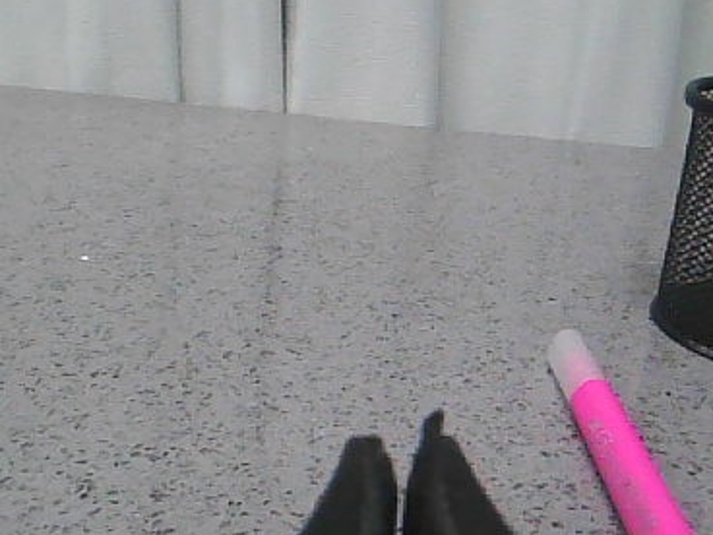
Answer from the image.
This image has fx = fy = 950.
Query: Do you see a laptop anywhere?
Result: nope
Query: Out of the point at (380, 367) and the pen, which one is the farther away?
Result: the point at (380, 367)
